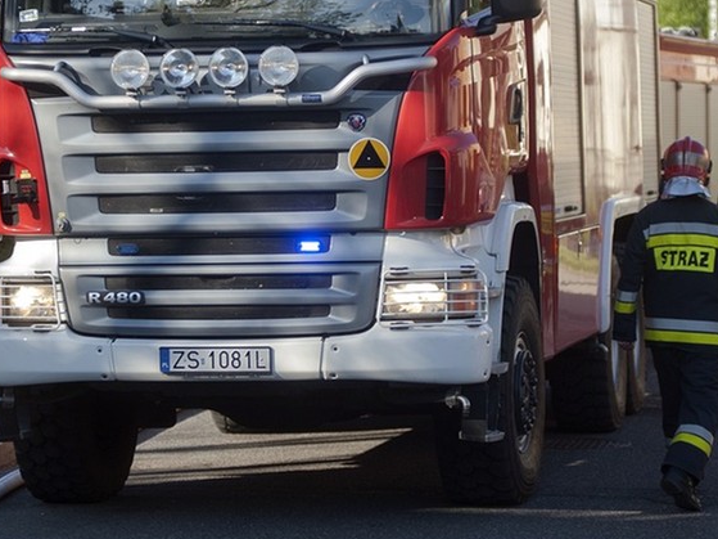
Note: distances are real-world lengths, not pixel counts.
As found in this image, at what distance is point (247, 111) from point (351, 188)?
58 centimetres

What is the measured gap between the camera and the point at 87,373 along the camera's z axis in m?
9.27

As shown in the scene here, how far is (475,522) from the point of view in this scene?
9.52 meters

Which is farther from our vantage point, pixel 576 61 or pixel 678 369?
pixel 576 61

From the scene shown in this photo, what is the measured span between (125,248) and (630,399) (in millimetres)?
5506

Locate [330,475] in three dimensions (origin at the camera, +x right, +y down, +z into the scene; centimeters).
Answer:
(-15, 112, 1119)

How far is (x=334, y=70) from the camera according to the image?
906 centimetres

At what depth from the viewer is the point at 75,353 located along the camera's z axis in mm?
9274

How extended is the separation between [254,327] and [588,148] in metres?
3.84

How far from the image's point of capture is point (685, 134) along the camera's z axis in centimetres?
2103

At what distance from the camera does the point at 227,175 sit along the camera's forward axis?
917cm

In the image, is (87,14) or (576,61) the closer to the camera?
(87,14)

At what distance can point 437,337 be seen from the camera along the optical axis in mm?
9036

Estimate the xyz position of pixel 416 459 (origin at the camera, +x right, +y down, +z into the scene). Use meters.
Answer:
(0.33, 1.09, 11.80)

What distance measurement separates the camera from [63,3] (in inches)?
378

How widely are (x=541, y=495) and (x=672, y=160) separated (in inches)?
71.7

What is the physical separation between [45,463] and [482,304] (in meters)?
2.36

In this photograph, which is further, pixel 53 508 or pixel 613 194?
pixel 613 194

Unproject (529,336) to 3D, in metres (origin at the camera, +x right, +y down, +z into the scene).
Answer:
(0.84, 0.33, 10.10)

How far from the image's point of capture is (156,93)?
919cm

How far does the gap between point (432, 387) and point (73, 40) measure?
2.29m
